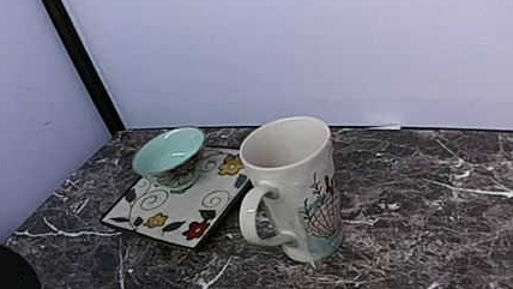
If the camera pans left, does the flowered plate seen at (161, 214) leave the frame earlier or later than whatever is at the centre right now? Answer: later
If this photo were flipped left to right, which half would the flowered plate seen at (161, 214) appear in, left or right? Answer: right
